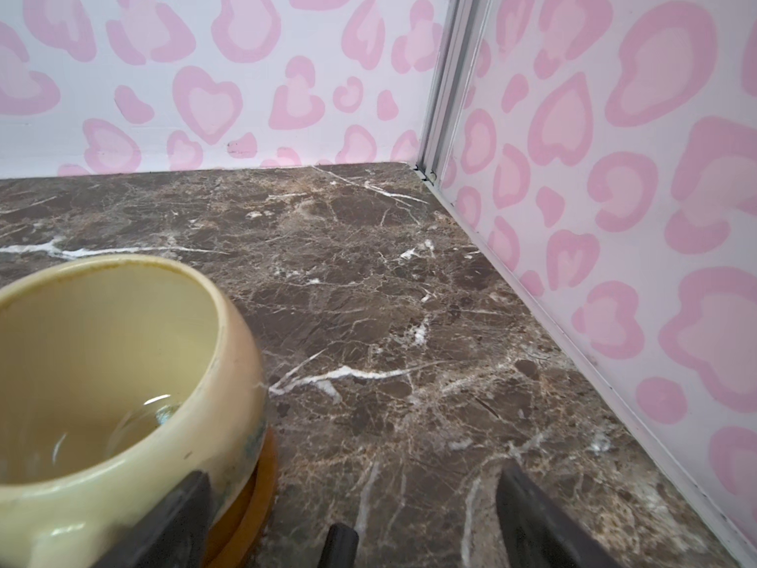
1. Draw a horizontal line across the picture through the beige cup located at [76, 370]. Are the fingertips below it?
yep
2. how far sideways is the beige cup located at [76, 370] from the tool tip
left: 4.7 in
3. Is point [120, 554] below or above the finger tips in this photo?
below
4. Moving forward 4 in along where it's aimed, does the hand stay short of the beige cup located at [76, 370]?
nope
